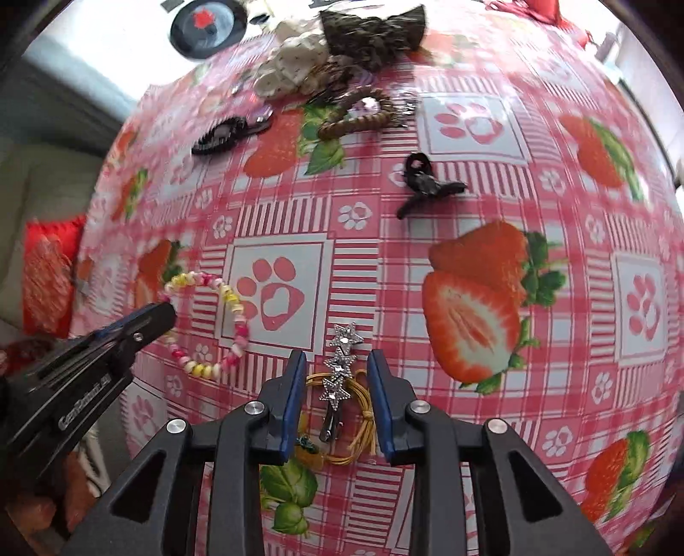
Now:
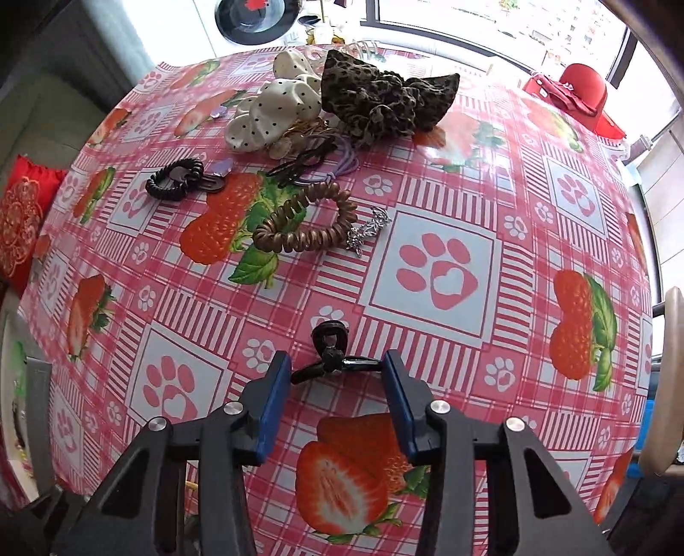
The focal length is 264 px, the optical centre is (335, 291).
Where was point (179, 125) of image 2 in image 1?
[199, 111]
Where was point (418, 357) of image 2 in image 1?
[485, 179]
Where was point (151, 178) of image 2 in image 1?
[195, 145]
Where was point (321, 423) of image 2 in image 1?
[431, 252]
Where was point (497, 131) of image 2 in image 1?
[470, 38]
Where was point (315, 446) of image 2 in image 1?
[433, 277]
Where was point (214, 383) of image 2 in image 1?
[317, 258]
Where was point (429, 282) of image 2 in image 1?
[467, 130]
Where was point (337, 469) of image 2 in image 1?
[461, 293]
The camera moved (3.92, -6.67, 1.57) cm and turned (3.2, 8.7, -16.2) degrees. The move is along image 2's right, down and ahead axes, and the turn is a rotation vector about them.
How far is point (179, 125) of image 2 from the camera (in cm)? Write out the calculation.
In image 1: (199, 111)
Lens distortion: too large to triangulate
Depth: about 21.3 cm
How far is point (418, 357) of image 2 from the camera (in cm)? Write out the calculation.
In image 1: (485, 179)
Lens distortion: too large to triangulate
Depth: about 12.4 cm
